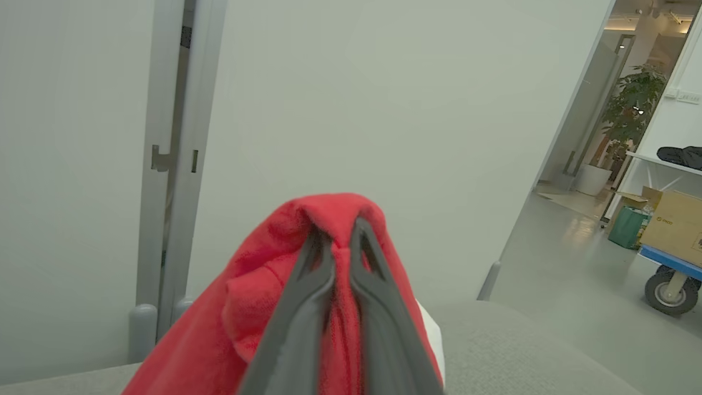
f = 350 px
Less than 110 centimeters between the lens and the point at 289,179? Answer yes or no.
yes
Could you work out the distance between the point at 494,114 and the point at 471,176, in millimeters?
Close to 153 millimeters.
